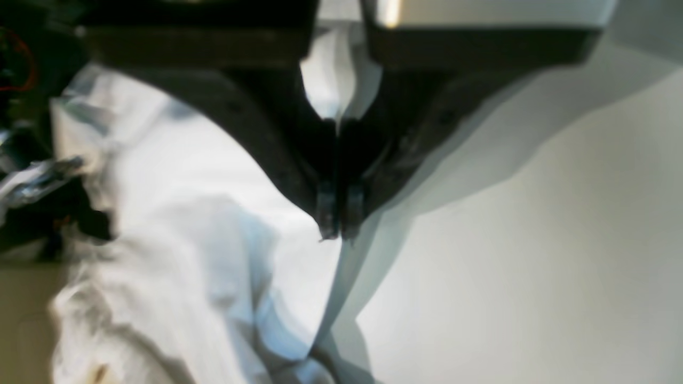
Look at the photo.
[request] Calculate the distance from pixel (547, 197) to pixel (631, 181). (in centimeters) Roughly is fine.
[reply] around 2 centimeters
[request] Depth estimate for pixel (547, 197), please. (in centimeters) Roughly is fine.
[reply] around 9 centimeters
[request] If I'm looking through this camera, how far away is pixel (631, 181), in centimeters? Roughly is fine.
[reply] around 8 centimeters
